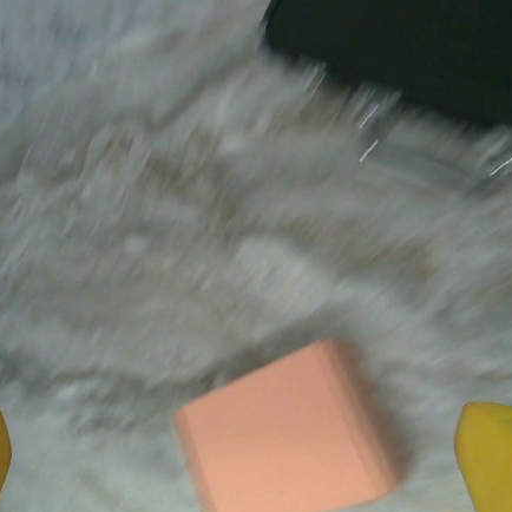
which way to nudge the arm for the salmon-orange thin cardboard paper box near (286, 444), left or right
Right.
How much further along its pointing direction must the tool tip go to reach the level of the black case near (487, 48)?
Approx. 204 millimetres.
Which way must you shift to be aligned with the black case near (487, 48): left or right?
Right.
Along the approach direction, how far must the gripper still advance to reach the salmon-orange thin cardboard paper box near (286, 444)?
Approx. 163 millimetres.
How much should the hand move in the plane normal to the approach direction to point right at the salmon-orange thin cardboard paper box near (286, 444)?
Right by 40 millimetres, down by 182 millimetres.
